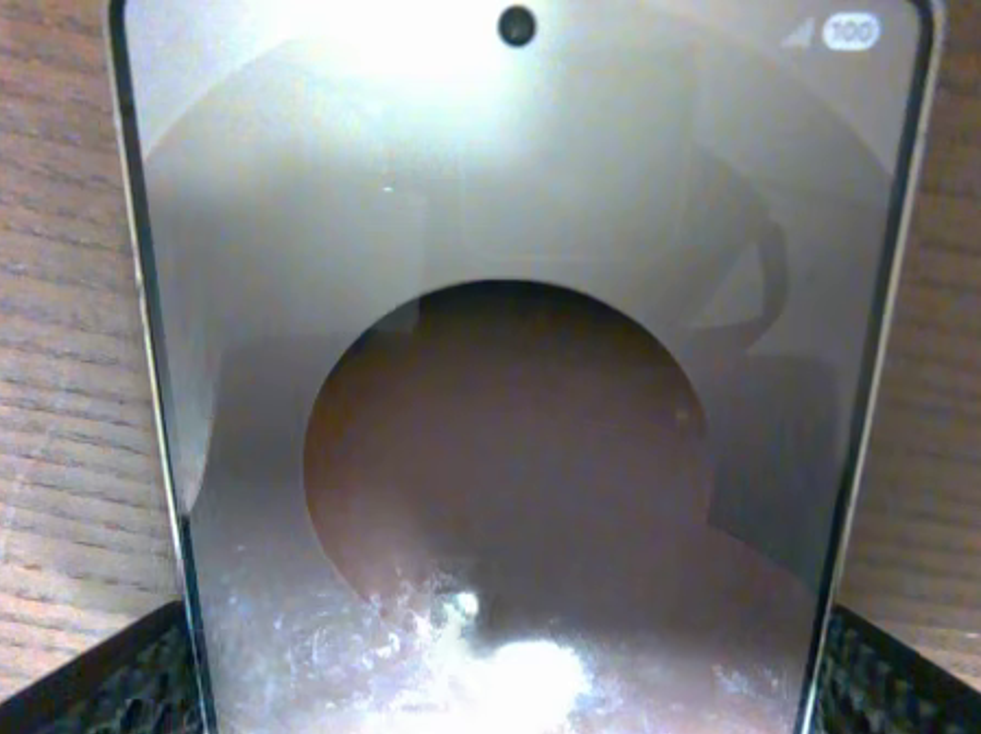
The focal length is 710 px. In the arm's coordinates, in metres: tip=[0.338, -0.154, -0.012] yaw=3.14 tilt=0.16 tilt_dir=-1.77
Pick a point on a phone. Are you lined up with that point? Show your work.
Phone: pixel (523, 221)
Going straight down, the gripper lands at: (499, 645)
Offset right in the image ~ 0.002 m
Offset up in the image ~ 0.055 m
Image right, in the arm's axes = (cos(yaw), sin(yaw)) = (cos(3.14), sin(3.14)) = (-1.000, 0.002)
Image up, in the arm's axes = (-sin(yaw), cos(yaw)) = (-0.002, -1.000)
Move = offset right * image right + offset up * image up = 0.002 * (-1.000, 0.002) + 0.055 * (-0.002, -1.000) = (-0.002, -0.055) m
Goal = tip + move = (0.338, -0.154) + (-0.002, -0.055) = (0.336, -0.209) m
Length of the move = sqrt((-0.002)**2 + (-0.055)**2) = 0.055 m
Lined up (within 0.02 m)? 0.055 >= 0.02, so no
